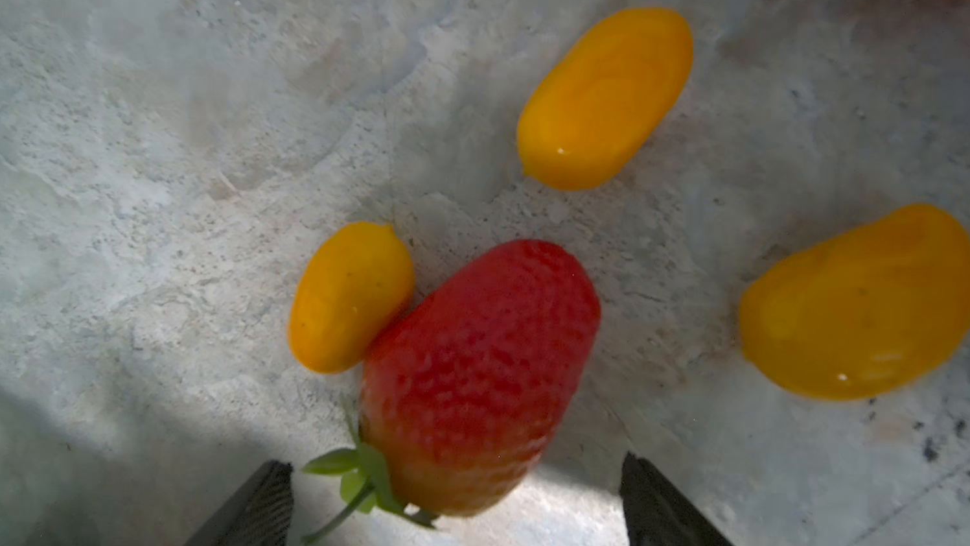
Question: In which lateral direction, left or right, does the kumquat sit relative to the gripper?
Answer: left

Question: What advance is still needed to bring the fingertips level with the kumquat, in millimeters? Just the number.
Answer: 16

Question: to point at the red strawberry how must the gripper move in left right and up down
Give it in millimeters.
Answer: right: 5; up: 29

